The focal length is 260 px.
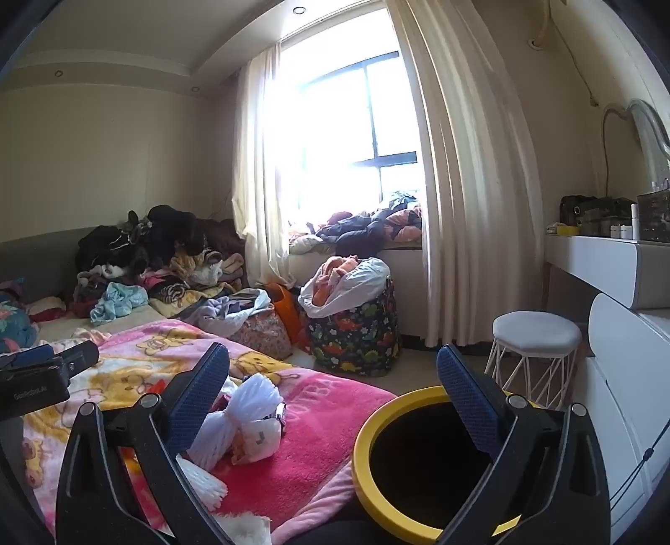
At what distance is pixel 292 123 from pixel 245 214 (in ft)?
4.234

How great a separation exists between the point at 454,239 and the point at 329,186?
163.1 cm

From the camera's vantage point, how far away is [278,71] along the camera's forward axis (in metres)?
1.654

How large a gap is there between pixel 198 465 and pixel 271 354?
1.352 meters

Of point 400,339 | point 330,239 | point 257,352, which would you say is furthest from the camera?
point 330,239

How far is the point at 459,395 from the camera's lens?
0.283ft

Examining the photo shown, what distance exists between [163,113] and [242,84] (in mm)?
1022

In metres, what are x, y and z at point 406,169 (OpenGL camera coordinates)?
(0.648, 0.932, -2.088)

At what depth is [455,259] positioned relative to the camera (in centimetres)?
121.4

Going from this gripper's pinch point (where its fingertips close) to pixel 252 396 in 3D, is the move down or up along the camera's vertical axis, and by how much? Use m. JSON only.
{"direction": "down", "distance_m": 0.109}

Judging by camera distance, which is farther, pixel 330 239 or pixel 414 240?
pixel 330 239

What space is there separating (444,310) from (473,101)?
117.6cm

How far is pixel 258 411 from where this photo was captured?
26.8 cm

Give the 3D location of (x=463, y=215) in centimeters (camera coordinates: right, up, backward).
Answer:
(65.3, 30.2, -115.7)

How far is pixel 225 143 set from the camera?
2.344 metres

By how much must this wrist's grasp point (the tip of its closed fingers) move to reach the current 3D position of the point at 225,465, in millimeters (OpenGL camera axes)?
(-135, -198, -103)

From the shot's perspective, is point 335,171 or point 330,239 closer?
point 330,239

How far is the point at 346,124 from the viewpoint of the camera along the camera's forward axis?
2.306m

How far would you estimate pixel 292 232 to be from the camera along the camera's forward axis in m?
2.074

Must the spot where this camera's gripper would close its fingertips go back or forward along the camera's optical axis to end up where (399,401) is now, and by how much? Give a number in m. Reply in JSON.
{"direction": "forward", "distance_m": 0.201}

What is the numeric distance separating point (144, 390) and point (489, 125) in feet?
5.427

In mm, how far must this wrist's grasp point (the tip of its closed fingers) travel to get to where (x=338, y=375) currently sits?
1313

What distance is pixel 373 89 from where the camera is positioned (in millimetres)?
2074

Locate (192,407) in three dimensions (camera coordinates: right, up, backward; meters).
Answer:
(-0.052, -0.049, -0.076)

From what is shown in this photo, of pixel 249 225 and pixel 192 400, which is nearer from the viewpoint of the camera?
pixel 192 400

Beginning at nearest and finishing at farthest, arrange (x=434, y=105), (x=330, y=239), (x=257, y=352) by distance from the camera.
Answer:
(x=257, y=352) < (x=434, y=105) < (x=330, y=239)

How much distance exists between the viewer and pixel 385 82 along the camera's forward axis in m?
1.994
